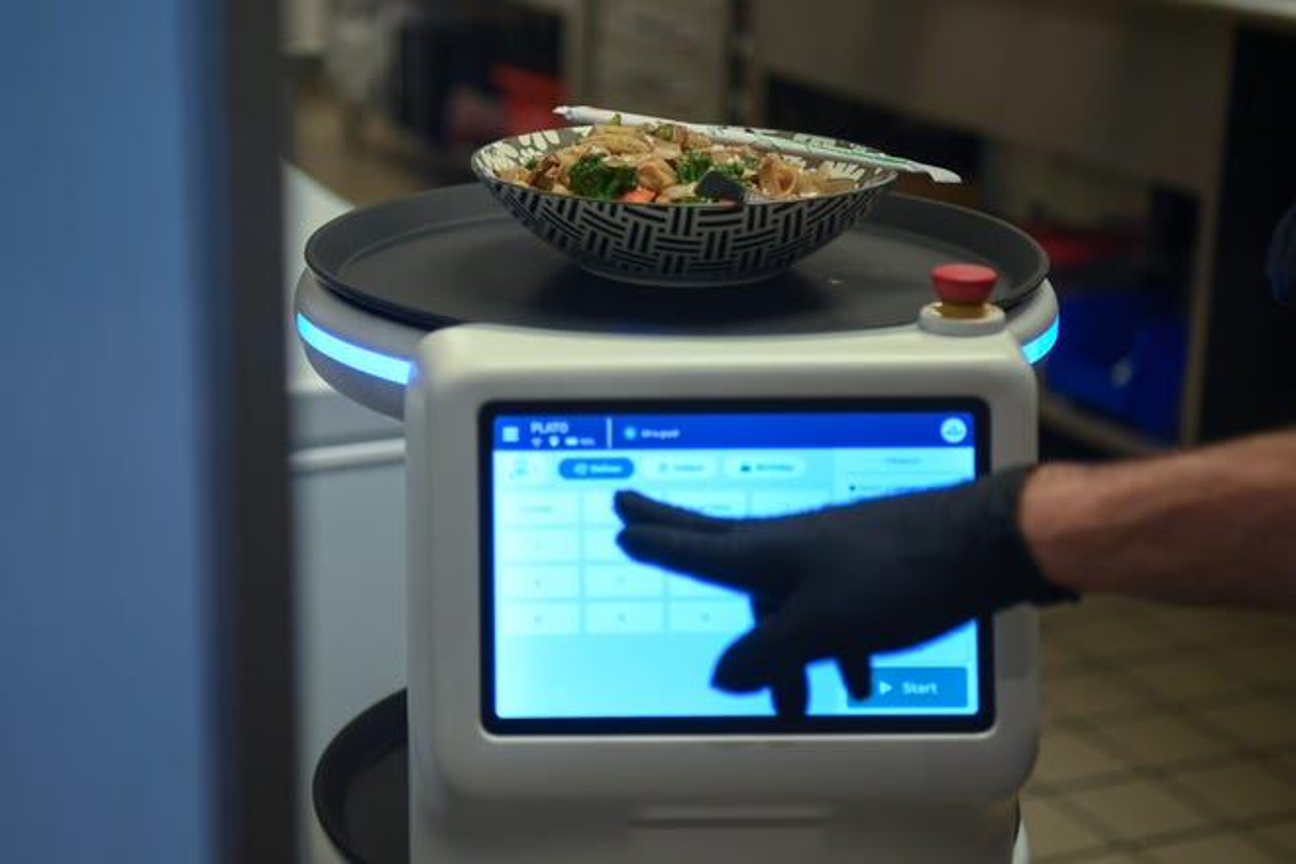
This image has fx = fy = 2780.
**Question:** Tell me if the black nitrile glove seen at (849, 574) is wider than 0.06 metres. Answer yes or no.
**Answer:** Yes.

**Question:** who is bigger, the screen bezel seen at (713, 723) or the blue led light strip seen at (403, 366)?
**Answer:** blue led light strip

**Question:** So how long's the blue touchscreen interface seen at (682, 623) in metres? Roughly is fine.
**Answer:** 0.2

**Question:** What's the depth of the screen bezel seen at (713, 723) in this frame in metres? Roughly is fine.
**Answer:** 1.2

**Question:** From where this photo was taken, how far away is the blue led light strip seen at (403, 366) in metres? Roughly is fine.
**Answer:** 1.3

